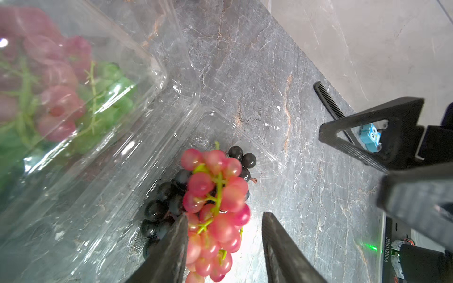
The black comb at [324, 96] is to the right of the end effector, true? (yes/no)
Yes.
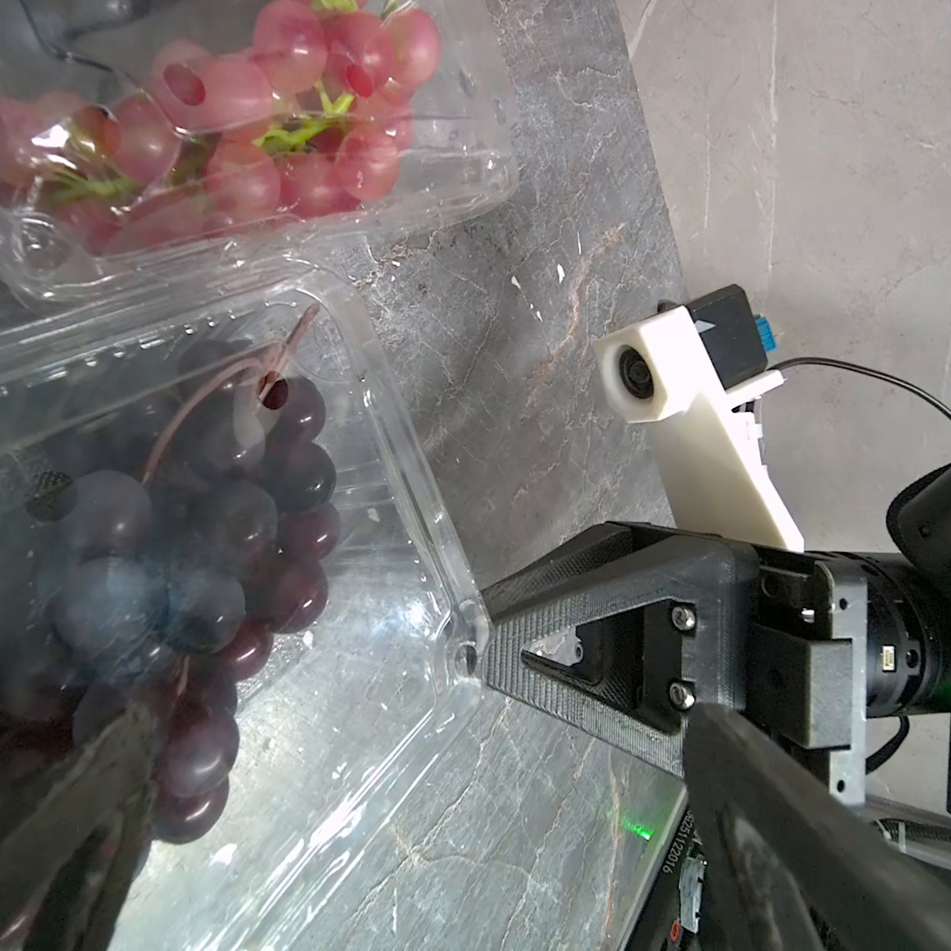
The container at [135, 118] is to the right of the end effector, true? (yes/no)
No.
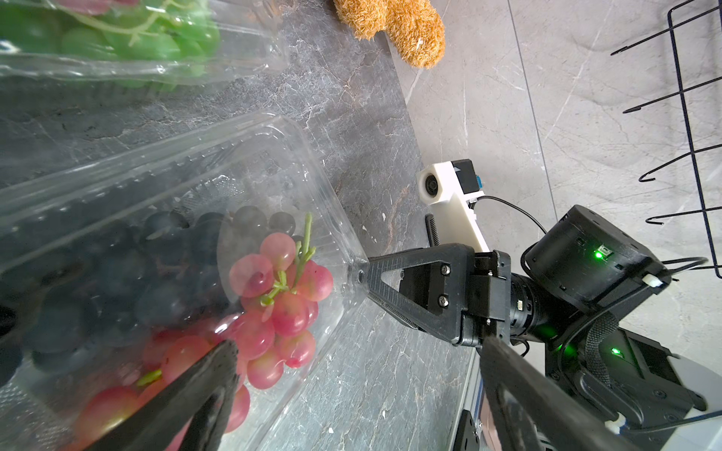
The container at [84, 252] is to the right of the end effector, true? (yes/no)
No.
